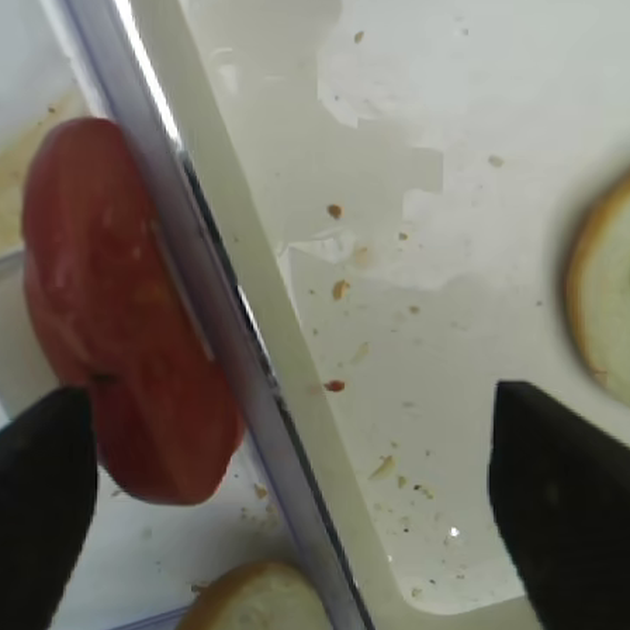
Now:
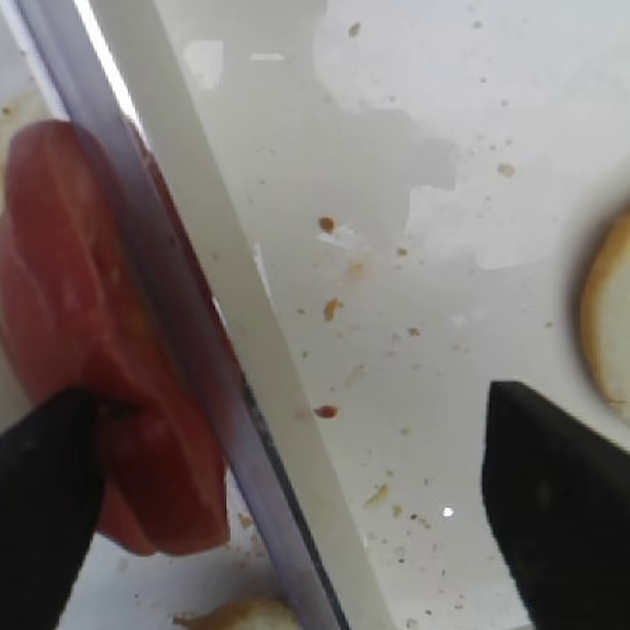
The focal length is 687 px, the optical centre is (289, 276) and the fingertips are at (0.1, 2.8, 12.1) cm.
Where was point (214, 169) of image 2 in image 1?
[236, 162]
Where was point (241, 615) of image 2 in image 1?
[257, 573]
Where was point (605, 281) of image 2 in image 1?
[586, 261]
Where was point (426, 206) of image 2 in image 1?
[424, 194]
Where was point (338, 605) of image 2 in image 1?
[348, 572]
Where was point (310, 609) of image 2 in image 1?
[324, 577]
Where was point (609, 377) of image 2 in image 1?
[593, 349]
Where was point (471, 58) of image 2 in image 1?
[462, 61]
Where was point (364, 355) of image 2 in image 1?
[369, 332]
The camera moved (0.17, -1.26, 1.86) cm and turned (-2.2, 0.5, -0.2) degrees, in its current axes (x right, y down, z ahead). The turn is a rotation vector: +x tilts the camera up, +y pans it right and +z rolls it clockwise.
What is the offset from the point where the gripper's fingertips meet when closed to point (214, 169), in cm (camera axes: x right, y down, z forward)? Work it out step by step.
In image 1: (236, 162)
Lens distortion: small
Corrected for the turn = (236, 162) rotated by (2.2, -0.5, 0.2) degrees = (230, 134)
Shift in y = 134 − 169 = -35 px
Pixels from centre = 134 − 276 = -142 px
Depth = (focal length × move down − pixels from centre × move ahead) / shift = (687 × (-1.26) − (-142) × 1.86) / (-35) = (-865.62 − (-264.12)) / (-35) = -601.5 / (-35) = 17.2 cm
Right of the camera = (x − centre x) × depth / focal length = (214 − 289) × 17.2 / 687 = -1.9 cm
Down from the camera = (y − centre y) × depth / focal length = (169 − 276) × 17.2 / 687 = -2.7 cm
From the fingertips = (right, down, depth) − fingertips = (-1.9, -2.7, 17.2) − (0.1, 2.8, 12.1) = (-2.0, -5.5, 5.1) cm
Between the fingers? no
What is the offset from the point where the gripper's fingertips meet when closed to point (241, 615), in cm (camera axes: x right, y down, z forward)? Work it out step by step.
In image 1: (257, 573)
Lens distortion: small
Corrected for the turn = (257, 573) rotated by (2.2, -0.5, 0.2) degrees = (251, 542)
Shift in y = 542 − 615 = -73 px
Pixels from centre = 542 − 276 = 266 px
Depth = (focal length × move down − pixels from centre × move ahead) / shift = (687 × (-1.26) − 266 × 1.86) / (-73) = (-865.62 − 494.76) / (-73) = -1360.38 / (-73) = 18.6 cm
Right of the camera = (x − centre x) × depth / focal length = (241 − 289) × 18.6 / 687 = -1.3 cm
Down from the camera = (y − centre y) × depth / focal length = (615 − 276) × 18.6 / 687 = 9.2 cm
From the fingertips = (right, down, depth) − fingertips = (-1.3, 9.2, 18.6) − (0.1, 2.8, 12.1) = (-1.4, 6.4, 6.5) cm
Between the fingers? no
